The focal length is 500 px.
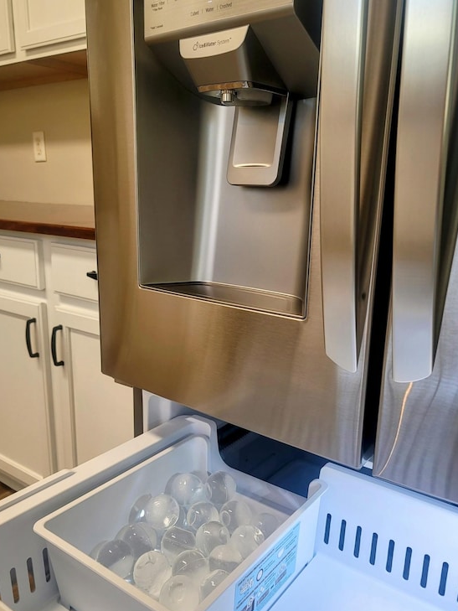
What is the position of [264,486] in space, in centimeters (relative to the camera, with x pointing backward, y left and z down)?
(-75, -5, 27)

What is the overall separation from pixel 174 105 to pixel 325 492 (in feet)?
1.84

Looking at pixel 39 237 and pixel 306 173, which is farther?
pixel 39 237

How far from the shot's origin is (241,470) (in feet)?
2.93

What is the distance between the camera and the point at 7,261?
147cm

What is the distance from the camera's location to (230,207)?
728mm

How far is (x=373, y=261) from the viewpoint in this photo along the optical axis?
474 millimetres

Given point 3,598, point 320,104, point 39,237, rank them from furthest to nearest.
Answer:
point 39,237 > point 3,598 > point 320,104

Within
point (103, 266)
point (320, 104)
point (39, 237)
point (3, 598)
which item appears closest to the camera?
point (320, 104)

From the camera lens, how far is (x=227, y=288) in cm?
73

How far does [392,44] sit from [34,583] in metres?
0.70

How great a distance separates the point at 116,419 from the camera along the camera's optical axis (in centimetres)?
129

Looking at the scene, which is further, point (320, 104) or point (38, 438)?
point (38, 438)

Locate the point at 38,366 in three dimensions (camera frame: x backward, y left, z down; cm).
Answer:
(-147, 56, 18)

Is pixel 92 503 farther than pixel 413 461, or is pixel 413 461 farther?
pixel 92 503

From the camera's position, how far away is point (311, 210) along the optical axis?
54 cm

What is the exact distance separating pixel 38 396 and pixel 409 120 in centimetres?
136

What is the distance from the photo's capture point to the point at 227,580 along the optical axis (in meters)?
0.50

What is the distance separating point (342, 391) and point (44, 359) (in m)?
1.13

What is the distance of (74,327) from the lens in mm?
1340

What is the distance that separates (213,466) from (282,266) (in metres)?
0.34

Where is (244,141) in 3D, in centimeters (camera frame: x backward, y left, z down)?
(-68, -2, -22)

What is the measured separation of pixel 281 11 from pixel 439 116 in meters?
0.21
